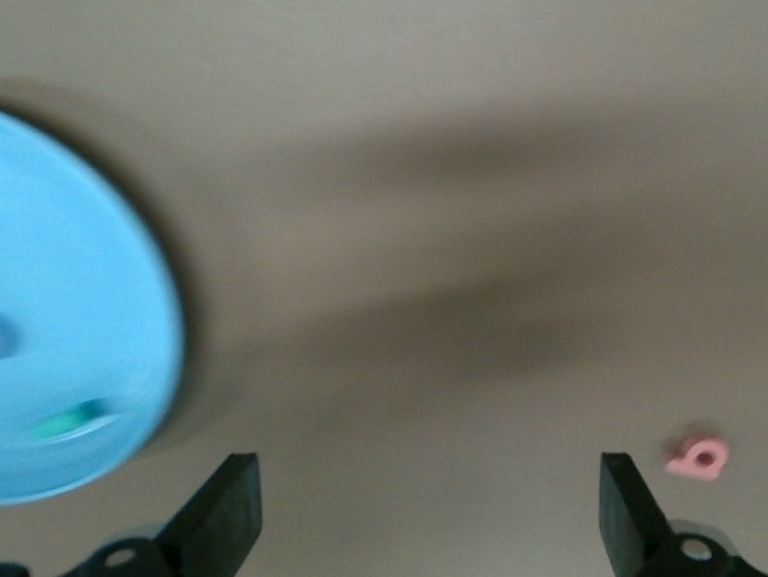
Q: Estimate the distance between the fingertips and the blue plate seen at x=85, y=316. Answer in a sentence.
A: The distance from the fingertips to the blue plate is 8.2in.
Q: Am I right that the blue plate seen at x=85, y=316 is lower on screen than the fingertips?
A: No.
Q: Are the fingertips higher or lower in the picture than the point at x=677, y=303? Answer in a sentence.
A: The fingertips are lower in the picture.
